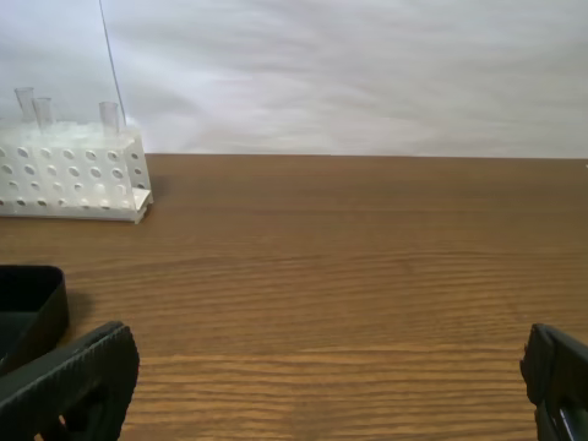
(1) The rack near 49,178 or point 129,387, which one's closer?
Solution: Point 129,387.
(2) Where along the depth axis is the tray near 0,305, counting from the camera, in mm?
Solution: 346 mm.
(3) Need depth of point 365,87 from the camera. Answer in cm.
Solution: 58.7 cm.
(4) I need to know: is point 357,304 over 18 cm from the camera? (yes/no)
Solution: Yes.
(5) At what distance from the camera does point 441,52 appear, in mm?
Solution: 560 mm.
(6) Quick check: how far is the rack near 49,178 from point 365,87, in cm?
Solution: 41.7 cm.
